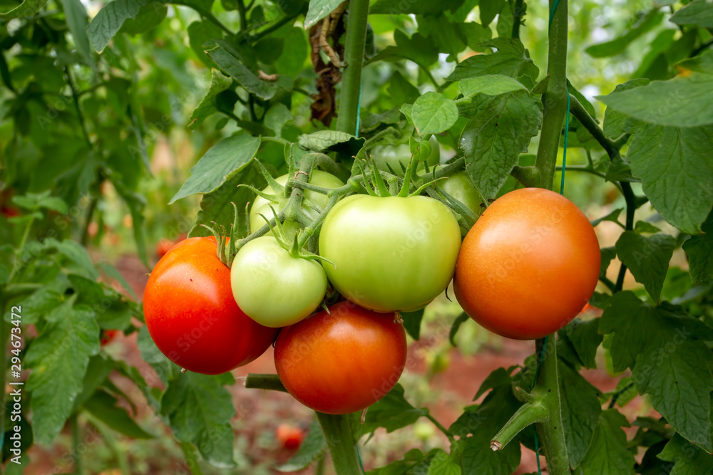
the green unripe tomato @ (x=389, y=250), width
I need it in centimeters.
7.0 cm
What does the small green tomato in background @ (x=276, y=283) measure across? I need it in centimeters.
5.0 cm
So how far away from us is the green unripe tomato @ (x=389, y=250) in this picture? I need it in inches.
15.4 in
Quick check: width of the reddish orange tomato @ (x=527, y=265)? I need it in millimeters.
78 mm
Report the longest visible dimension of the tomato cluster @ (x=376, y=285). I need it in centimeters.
23.8 cm
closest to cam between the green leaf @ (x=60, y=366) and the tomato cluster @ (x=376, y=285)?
the tomato cluster
